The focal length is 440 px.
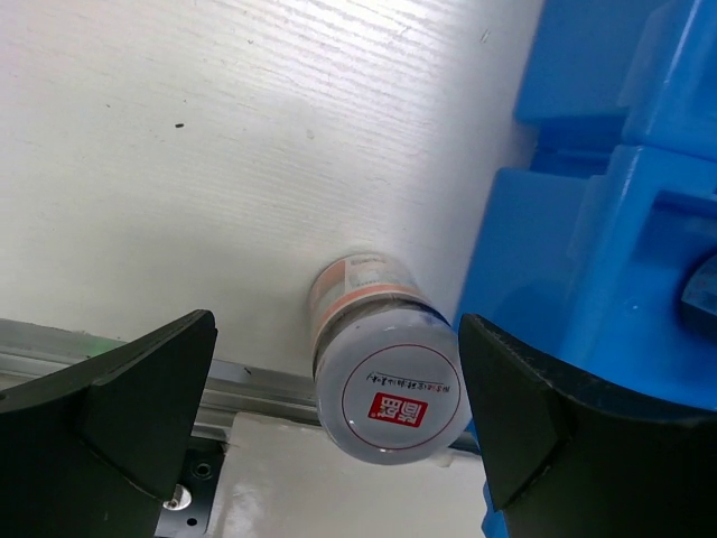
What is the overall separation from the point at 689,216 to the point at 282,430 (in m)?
0.27

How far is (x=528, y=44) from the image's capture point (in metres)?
0.22

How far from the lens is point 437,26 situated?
212 mm

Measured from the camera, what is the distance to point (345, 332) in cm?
16.0

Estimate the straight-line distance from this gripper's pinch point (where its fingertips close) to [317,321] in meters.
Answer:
0.05

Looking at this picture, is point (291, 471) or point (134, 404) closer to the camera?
point (134, 404)

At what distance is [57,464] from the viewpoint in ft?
0.24

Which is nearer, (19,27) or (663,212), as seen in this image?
(19,27)

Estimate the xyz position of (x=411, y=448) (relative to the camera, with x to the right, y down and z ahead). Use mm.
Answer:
(23, 67, 167)

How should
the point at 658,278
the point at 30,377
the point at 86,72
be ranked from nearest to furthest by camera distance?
the point at 86,72 → the point at 30,377 → the point at 658,278

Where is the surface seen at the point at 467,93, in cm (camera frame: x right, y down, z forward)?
(6.0, -9.2, 22.4)

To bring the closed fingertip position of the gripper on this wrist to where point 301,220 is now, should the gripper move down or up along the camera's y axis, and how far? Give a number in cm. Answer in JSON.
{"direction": "up", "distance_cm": 4.5}

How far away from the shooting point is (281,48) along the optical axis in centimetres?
20.7

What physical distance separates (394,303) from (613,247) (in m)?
0.08

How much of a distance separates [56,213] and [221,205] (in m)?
0.08

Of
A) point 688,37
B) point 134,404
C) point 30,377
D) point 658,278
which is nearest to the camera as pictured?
point 134,404

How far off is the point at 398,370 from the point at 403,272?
0.08 metres

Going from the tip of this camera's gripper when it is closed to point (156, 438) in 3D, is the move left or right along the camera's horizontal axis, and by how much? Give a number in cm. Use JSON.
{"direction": "left", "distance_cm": 4.3}

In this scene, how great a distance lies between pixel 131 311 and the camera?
9.29 inches

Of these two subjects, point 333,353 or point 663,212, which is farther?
point 663,212

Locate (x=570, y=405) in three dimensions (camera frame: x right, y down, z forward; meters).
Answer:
(0.037, 0.022, 0.073)

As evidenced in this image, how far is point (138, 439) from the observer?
0.325 feet

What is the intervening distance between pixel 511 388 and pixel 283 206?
160 mm

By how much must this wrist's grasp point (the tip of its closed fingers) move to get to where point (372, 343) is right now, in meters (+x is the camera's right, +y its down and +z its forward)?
(0.013, 0.008, 0.004)

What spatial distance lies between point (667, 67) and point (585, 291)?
2.64 inches

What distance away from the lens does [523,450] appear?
0.09 m

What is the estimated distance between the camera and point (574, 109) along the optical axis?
0.17m
